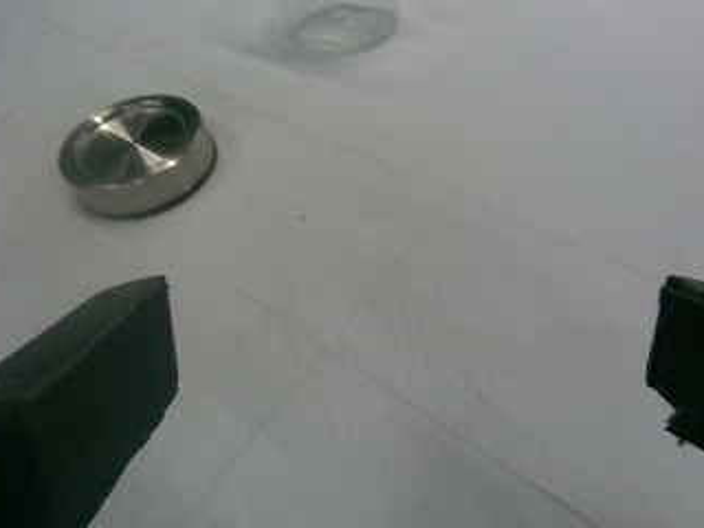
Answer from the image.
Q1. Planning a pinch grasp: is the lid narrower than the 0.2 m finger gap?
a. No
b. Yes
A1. b. Yes

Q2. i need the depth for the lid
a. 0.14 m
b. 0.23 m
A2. b. 0.23 m

